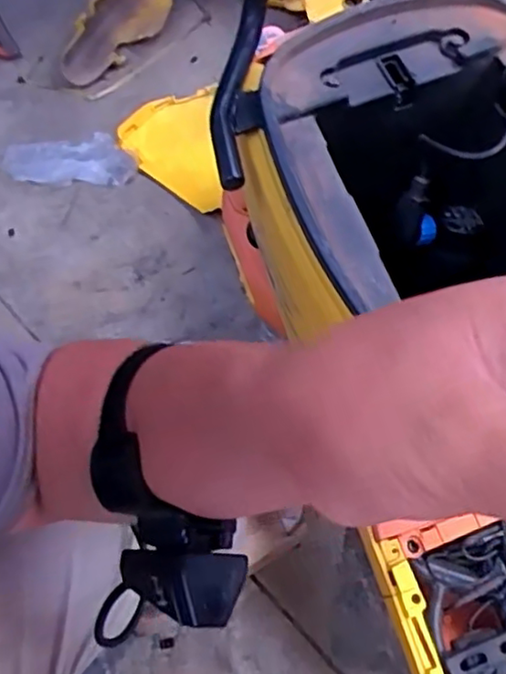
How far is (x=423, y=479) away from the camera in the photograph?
15.3 cm

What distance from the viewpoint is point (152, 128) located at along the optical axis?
1.260m

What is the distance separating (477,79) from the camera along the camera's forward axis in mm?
486

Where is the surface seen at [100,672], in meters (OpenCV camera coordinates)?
(-0.188, 0.410, 0.815)

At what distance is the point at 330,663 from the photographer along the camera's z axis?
31.70 inches

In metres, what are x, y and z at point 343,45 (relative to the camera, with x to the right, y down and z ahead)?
(0.072, -0.230, 0.478)

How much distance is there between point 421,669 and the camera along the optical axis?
0.649 metres

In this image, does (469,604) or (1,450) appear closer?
(1,450)

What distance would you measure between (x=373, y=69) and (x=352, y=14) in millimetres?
46

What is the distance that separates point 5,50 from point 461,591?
1.403m

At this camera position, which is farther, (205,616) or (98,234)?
(98,234)

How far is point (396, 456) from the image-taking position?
6.08 inches

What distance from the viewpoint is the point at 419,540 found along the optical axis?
67.4cm

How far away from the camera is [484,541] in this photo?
0.691 m

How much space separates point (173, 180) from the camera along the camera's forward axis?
1.234 m

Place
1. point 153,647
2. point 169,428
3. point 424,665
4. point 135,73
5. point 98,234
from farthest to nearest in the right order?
point 135,73
point 98,234
point 153,647
point 424,665
point 169,428

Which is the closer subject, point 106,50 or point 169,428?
point 169,428

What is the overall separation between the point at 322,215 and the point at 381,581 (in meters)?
0.428

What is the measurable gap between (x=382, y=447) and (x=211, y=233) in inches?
39.70

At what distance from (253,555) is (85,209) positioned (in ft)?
2.416

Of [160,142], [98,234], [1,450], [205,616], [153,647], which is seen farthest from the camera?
[160,142]

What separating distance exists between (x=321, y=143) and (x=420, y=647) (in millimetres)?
503

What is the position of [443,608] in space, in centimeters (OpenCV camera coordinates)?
(20.4, 28.8, 69.8)
